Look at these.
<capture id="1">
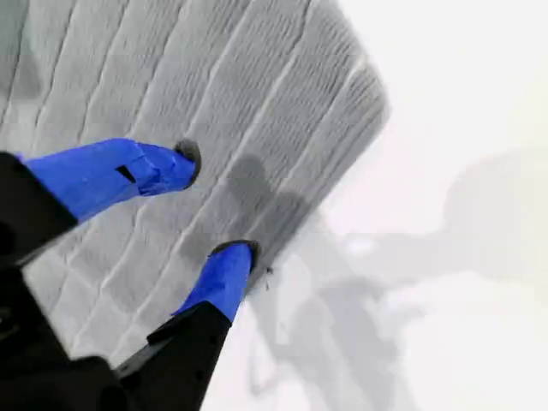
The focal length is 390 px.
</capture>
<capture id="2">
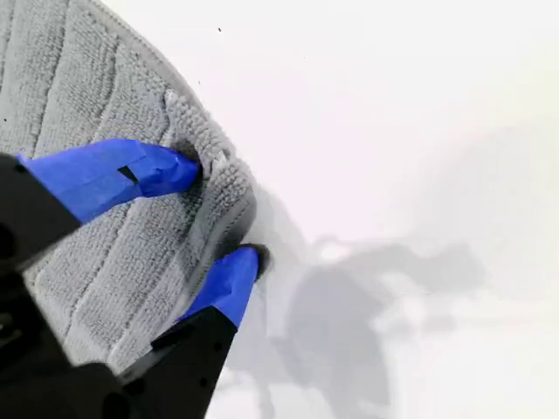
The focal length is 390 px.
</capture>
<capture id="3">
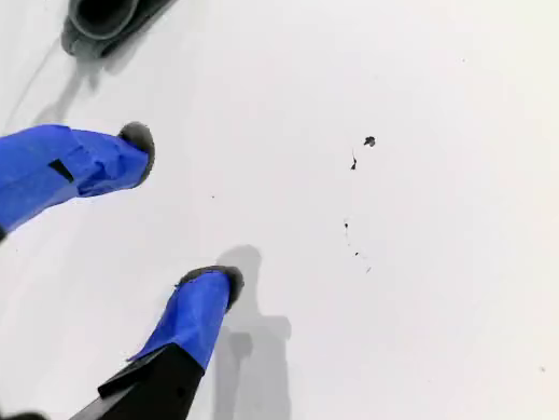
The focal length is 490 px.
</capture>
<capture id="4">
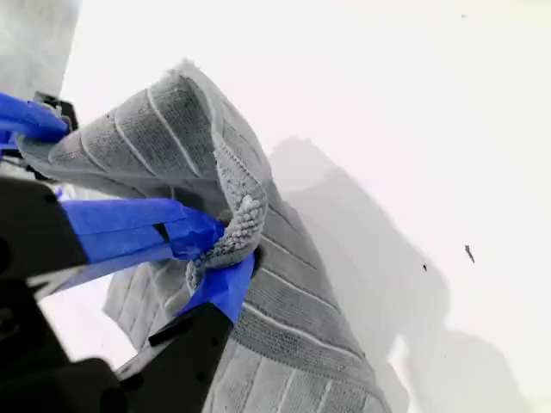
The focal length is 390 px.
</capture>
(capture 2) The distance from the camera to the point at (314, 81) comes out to 12 cm.
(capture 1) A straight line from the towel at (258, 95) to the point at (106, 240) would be 12 cm long.
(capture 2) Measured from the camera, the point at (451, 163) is 11 cm away.
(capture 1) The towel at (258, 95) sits 15 cm from the camera.
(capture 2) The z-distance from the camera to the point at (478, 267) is 12 cm.
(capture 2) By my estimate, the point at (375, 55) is 12 cm from the camera.
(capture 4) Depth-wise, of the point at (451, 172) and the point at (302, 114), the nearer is the point at (451, 172).
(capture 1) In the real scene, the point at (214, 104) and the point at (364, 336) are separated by 11 cm, point to point.
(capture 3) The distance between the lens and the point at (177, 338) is 10 cm.
